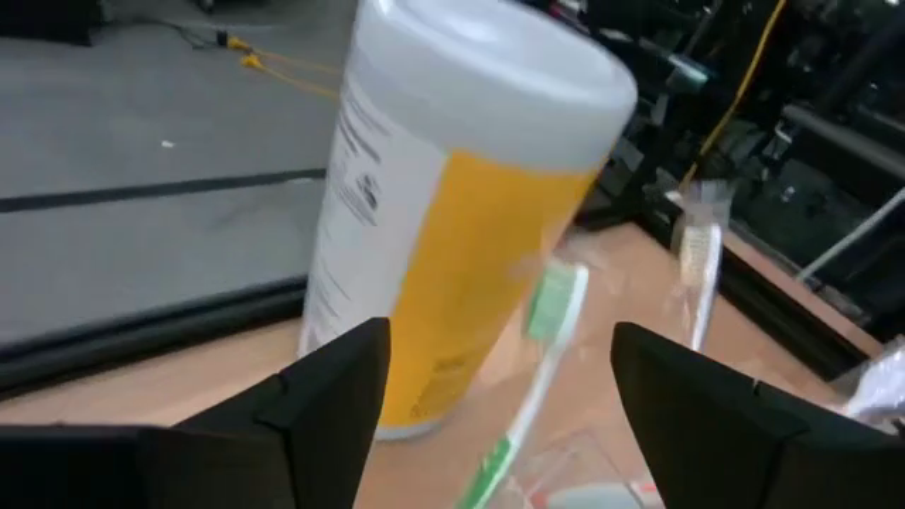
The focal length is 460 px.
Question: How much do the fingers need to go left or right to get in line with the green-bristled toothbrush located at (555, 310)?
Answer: The lateral shift required before the jaws line up with the green-bristled toothbrush located at (555, 310) is 2.4 cm to the right.

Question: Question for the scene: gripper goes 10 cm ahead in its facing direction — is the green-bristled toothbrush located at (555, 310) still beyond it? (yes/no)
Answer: no

